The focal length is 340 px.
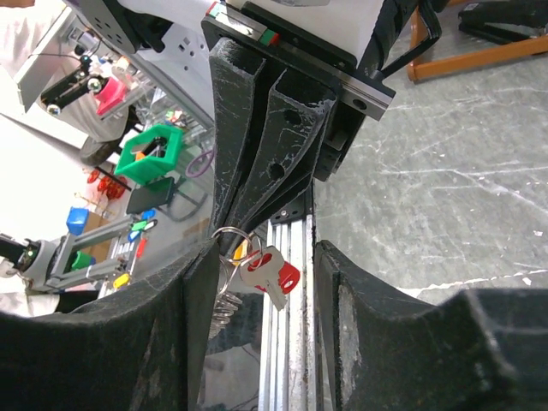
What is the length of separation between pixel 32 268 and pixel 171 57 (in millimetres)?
837

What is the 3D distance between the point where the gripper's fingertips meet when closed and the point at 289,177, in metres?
0.041

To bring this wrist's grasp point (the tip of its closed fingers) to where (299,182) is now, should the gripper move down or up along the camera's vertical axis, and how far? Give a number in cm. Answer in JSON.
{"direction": "up", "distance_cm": 2.8}

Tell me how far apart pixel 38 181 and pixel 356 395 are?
2.894 m

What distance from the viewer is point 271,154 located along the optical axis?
14.3cm

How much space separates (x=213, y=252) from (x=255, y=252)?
0.167 feet

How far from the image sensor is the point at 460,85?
535mm

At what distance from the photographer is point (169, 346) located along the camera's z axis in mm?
64

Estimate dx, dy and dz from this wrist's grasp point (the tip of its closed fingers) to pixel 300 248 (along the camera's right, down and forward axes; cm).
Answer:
(3.5, 5.8, 40.4)

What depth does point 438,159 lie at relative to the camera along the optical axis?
0.494 meters

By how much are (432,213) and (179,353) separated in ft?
1.488

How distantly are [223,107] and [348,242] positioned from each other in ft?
1.326

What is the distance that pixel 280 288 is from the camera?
0.634ft

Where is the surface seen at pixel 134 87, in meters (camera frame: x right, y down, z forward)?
(-0.585, -0.461, 1.336)

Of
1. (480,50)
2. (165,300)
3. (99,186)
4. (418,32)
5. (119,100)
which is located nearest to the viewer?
(165,300)

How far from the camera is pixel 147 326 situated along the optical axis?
5.4 centimetres

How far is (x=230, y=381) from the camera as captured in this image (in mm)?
513

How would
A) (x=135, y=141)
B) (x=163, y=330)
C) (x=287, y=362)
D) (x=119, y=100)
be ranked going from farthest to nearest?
(x=119, y=100), (x=135, y=141), (x=287, y=362), (x=163, y=330)

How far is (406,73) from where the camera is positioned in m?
0.610

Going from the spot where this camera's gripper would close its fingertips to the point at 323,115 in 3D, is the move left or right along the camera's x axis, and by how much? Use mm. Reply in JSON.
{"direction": "right", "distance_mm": 18}

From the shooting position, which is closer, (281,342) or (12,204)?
(281,342)

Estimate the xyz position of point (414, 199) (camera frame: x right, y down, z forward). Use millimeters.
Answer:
(194, -6, 485)

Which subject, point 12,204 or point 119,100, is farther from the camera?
point 12,204

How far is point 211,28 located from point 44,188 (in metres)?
2.813

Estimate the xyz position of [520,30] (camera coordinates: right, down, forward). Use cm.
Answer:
(35.6, -25.7, 49.5)

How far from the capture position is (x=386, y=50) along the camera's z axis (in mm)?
168
